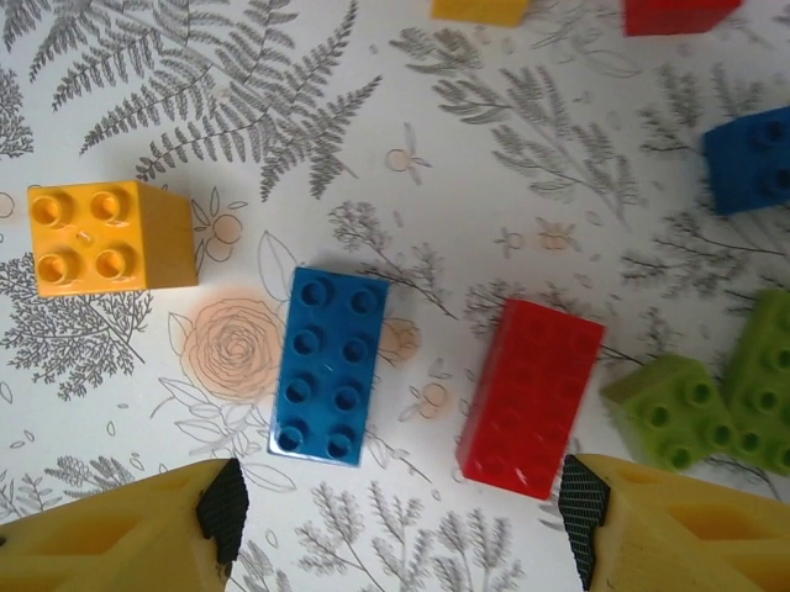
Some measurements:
Physically, the blue brick at pixel <336, 313> is about 6 cm in length.
Edge to edge, the small green brick at pixel <670, 401> spans 3 cm.
The width across the orange-yellow brick at pixel <105, 237> works out to 3 cm.
For the blue brick at pixel <336, 313>, the width is 3 cm.
